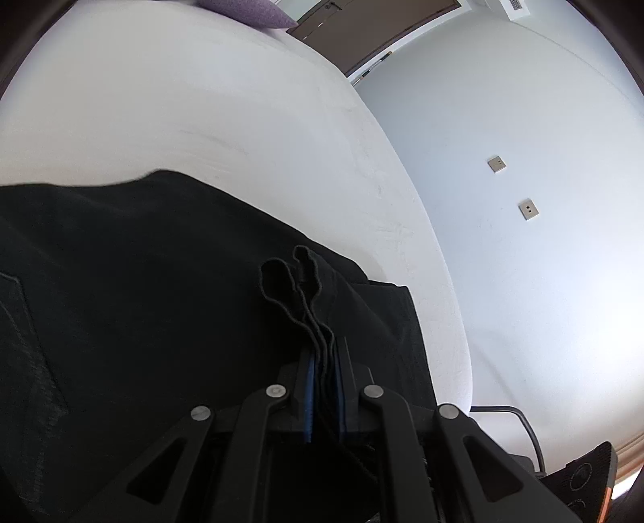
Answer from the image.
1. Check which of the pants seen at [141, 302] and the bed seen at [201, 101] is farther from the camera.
The bed.
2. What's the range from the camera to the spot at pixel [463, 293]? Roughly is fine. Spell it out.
One hundred twelve centimetres.
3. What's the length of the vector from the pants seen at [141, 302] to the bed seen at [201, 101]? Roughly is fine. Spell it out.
Twenty-three centimetres.
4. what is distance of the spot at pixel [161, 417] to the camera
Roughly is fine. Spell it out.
Eight centimetres.
